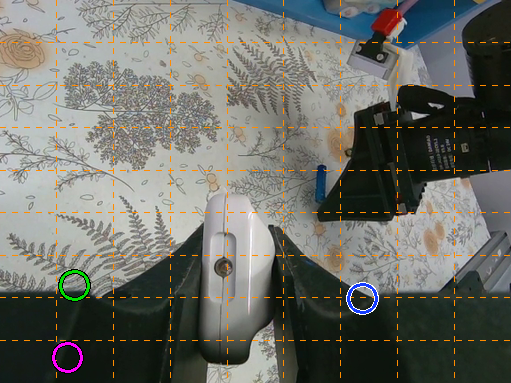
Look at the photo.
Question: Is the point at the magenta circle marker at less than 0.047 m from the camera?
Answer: yes

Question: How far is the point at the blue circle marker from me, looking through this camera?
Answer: approximately 0.074 m

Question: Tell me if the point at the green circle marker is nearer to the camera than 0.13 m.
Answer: no

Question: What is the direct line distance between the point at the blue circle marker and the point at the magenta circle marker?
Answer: approximately 0.059 m

